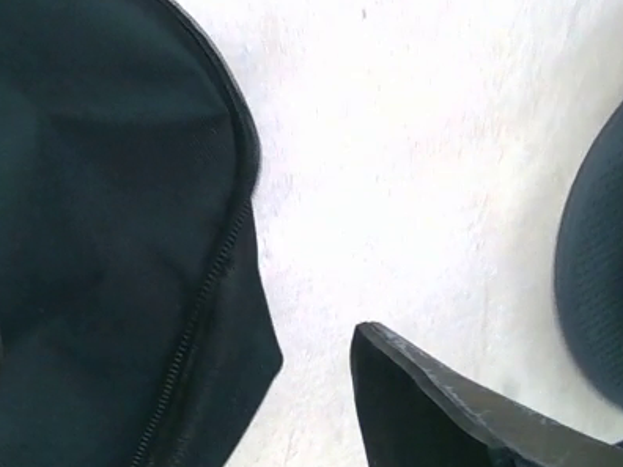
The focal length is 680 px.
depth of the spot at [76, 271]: 0.240 m
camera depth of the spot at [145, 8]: 0.221 m
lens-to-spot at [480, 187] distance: 0.300 m
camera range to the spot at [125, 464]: 0.270 m
